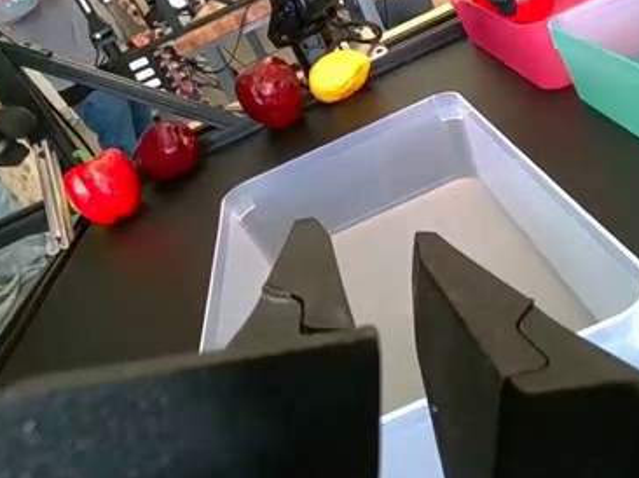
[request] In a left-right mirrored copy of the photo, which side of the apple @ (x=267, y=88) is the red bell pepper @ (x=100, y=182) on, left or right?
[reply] right
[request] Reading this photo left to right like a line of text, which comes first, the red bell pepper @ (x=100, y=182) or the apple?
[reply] the red bell pepper
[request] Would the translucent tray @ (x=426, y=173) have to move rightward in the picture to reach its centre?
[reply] no
